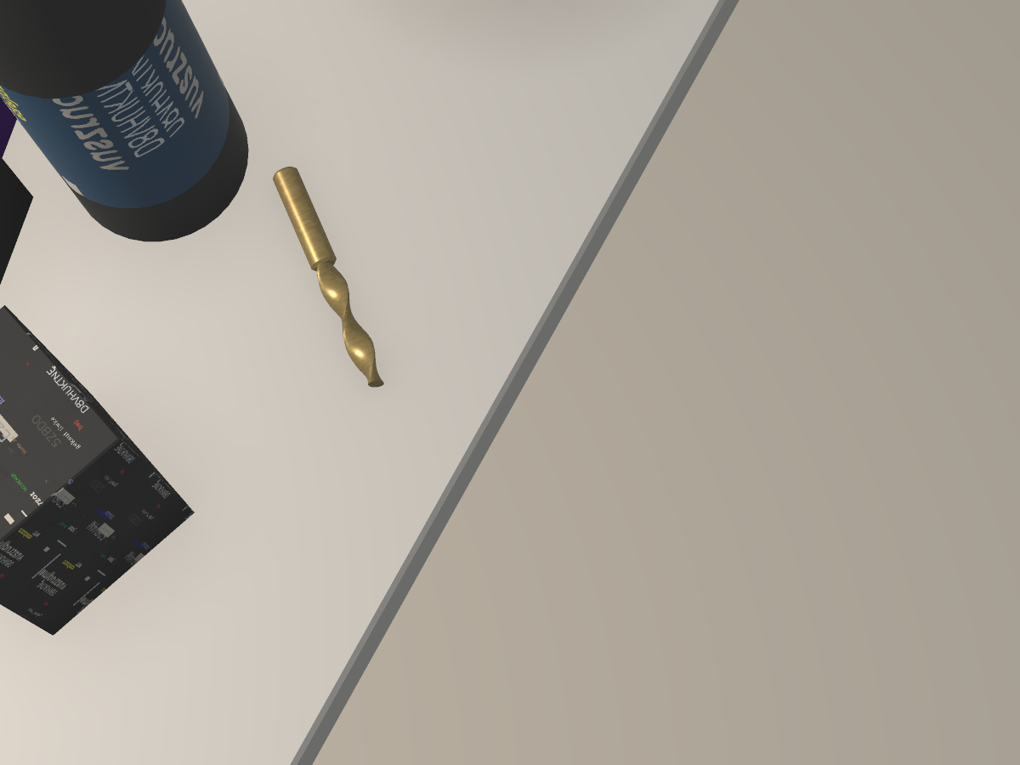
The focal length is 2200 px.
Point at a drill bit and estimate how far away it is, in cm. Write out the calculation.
Position in the image: (325, 269)
Opposite edges: (282, 168), (377, 386)
Span in pixels = √((377 - 282)² + (386 - 168)²) = 238 px
Real span ≈ 10.2 cm
Depth = focal length × real span / span in pixels = 2200 × 10.2 / 238 = 94.3 cm
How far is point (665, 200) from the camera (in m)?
1.61
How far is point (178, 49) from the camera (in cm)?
80.2
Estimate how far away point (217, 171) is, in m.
0.89
